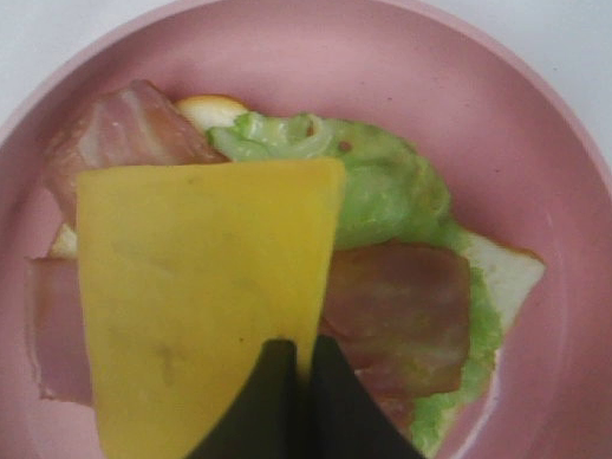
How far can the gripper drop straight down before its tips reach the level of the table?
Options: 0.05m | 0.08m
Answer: 0.08m
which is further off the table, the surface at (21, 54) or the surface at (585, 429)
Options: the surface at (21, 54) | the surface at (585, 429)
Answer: the surface at (585, 429)
